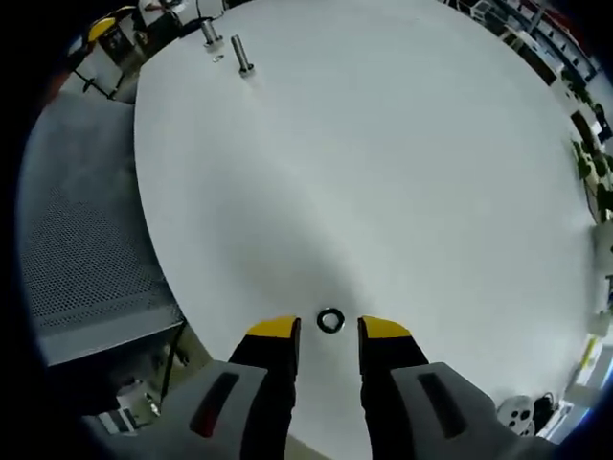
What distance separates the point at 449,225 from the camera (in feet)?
0.473

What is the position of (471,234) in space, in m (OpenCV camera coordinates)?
(0.132, 0.004, 0.142)

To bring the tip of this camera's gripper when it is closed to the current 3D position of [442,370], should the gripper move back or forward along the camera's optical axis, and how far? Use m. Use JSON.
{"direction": "back", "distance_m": 0.079}

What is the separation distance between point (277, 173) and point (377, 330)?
132 millimetres

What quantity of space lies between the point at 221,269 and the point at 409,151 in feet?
0.608

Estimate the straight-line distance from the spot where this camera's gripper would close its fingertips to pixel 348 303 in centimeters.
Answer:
1.3

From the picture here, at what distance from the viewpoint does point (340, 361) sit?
129 millimetres

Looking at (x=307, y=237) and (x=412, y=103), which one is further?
(x=412, y=103)

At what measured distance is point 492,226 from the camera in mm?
142

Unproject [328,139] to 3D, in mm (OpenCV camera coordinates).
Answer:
(6, -77, 161)

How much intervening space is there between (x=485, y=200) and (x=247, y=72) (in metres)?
0.299

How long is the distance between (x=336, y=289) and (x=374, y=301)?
0.029 m

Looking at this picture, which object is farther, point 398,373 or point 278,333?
point 278,333

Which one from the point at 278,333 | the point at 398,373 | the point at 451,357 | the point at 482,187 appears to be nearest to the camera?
the point at 398,373

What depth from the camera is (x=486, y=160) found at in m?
0.154

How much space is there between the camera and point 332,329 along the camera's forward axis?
0.437 ft

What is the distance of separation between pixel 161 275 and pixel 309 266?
0.143 m

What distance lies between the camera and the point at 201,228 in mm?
150

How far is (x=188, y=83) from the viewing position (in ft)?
0.632

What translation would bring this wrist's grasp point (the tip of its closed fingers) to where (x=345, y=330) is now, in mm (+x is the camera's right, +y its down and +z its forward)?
(7, 17, 6)

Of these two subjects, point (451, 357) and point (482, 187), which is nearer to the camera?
point (451, 357)

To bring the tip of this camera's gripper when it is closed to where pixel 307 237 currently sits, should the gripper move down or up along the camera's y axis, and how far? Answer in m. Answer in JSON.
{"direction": "up", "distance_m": 0.050}

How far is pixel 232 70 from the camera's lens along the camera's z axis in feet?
0.621

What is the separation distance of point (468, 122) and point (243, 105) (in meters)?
0.253

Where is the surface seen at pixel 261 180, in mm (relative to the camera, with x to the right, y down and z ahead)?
(-47, -40, 156)

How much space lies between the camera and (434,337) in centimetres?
12.9

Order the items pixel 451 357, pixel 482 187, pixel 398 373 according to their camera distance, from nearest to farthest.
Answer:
1. pixel 398 373
2. pixel 451 357
3. pixel 482 187
